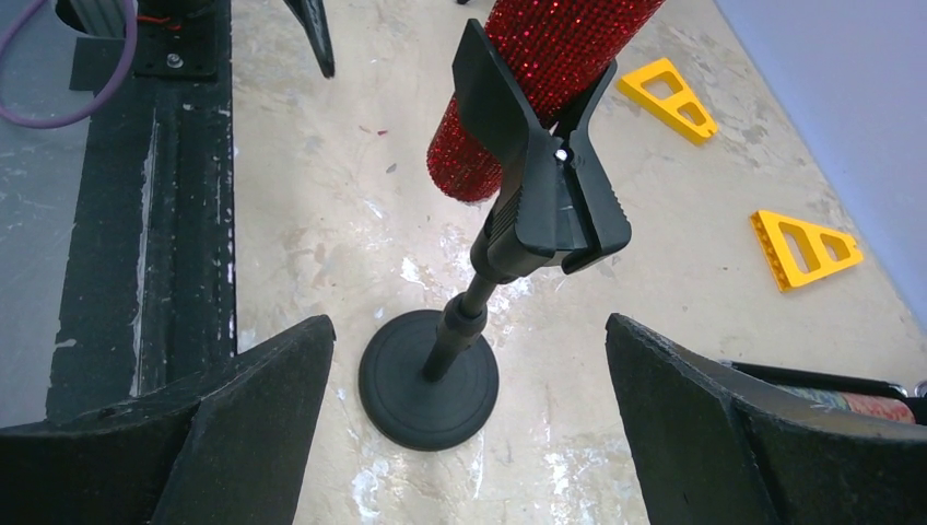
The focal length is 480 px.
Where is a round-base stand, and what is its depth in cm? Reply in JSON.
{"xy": [430, 415], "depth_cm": 35.1}
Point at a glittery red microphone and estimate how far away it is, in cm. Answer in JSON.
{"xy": [558, 38], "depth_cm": 12.4}
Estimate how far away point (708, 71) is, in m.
0.66
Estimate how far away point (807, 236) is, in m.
0.53
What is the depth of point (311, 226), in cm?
41.3
